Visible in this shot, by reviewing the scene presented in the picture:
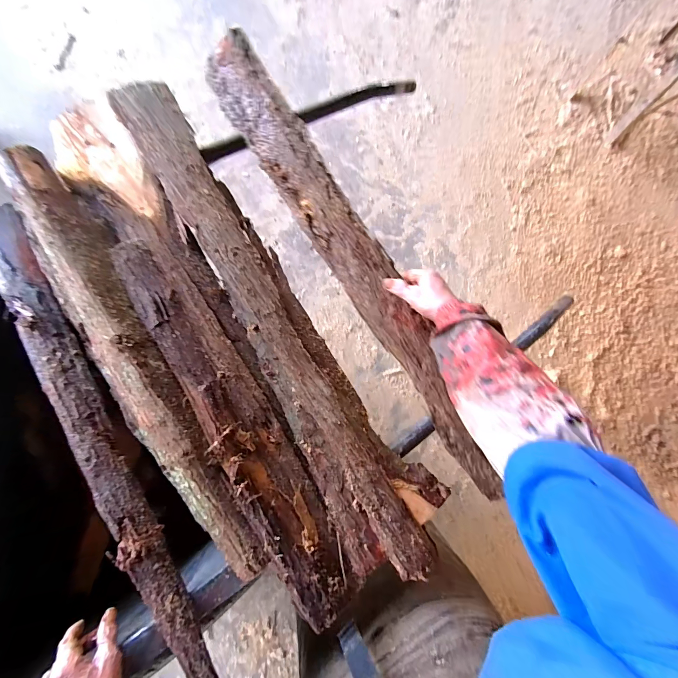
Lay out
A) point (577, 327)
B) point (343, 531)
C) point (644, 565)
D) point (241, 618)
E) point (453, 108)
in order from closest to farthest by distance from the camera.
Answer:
point (644, 565)
point (343, 531)
point (241, 618)
point (577, 327)
point (453, 108)

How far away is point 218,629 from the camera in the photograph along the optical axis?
3.927ft

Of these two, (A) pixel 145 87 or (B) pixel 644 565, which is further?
(A) pixel 145 87

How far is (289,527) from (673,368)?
1.710 meters

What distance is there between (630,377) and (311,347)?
1.483m

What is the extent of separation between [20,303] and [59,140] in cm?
33.1

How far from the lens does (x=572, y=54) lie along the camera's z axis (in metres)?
1.579

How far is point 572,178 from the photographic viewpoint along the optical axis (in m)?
1.468

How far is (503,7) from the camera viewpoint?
1.638 m

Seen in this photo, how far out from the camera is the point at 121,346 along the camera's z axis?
1.651ft

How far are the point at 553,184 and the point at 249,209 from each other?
136.5 centimetres

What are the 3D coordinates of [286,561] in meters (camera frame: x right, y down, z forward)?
(-0.077, 0.329, 0.478)

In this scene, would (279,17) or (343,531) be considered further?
(279,17)

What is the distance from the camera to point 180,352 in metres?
0.521

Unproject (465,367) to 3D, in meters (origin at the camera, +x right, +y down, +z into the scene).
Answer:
(0.166, 0.037, 0.426)

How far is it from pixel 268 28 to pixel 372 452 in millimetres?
1972

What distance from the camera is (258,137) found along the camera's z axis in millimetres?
635

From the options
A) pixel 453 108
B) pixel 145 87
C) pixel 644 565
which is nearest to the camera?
pixel 644 565

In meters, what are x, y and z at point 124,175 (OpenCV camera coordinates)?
(-0.393, -0.300, 0.592)

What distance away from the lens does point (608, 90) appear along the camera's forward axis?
1.554 metres

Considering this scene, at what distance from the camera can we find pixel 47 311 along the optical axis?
53.0 cm

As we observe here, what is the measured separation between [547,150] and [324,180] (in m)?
1.443

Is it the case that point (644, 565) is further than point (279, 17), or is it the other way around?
point (279, 17)
